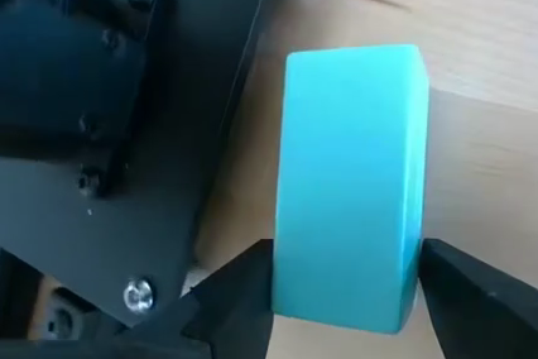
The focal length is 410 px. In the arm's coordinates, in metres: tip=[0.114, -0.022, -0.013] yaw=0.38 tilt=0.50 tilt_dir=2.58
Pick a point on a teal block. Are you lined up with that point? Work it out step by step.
Teal block: pixel (352, 183)
Where the gripper would land: (341, 258)
Offset right in the picture ~ 0.006 m
Offset up in the picture ~ 0.019 m
Picture right, in the arm's axes = (cos(yaw), sin(yaw)) = (cos(0.38), sin(0.38)) = (0.929, 0.371)
Picture up, in the arm's axes = (-sin(yaw), cos(yaw)) = (-0.371, 0.929)
Move = offset right * picture right + offset up * picture up = 0.006 * (0.929, 0.371) + 0.019 * (-0.371, 0.929) = (-0.001, 0.020) m
Target = tip + move = (0.114, -0.022) + (-0.001, 0.020) = (0.113, -0.002) m
Length of the move = sqrt((-0.001)**2 + 0.020**2) = 0.02002 m
Lined up (within 0.02 m)? 0.02002 >= 0.02, so no
